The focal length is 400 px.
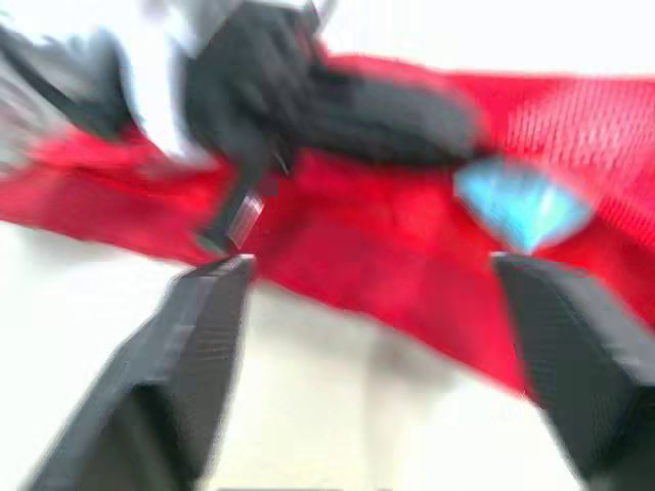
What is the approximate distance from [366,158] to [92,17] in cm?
10.7

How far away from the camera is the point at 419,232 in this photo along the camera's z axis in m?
0.16

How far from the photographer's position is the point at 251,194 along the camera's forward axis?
14.5 centimetres

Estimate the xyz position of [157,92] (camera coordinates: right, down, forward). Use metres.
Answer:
(-0.058, -0.052, 0.135)

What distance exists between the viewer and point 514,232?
0.473 feet

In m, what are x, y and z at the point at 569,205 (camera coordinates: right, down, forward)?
(0.080, -0.013, 0.130)

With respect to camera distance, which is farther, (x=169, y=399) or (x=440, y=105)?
(x=440, y=105)

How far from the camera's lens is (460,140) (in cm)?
13.2

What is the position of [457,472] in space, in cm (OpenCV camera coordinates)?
(3.6, 6.3, 10.9)

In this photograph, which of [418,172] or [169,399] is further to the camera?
[418,172]

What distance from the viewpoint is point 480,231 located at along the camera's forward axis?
0.505ft

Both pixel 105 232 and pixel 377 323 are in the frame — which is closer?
pixel 377 323

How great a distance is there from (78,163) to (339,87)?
15.1 centimetres

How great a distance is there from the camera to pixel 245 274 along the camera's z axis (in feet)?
0.33

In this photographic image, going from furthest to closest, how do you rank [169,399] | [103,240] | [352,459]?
[103,240] > [352,459] > [169,399]

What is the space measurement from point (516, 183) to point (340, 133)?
0.06 m

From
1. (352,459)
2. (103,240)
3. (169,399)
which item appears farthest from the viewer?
(103,240)

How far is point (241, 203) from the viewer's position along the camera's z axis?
0.14 metres

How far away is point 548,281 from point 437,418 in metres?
0.06

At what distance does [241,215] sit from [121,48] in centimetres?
6.9

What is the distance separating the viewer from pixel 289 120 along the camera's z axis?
0.456 ft

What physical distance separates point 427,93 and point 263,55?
2.13 inches

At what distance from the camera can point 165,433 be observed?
0.199ft
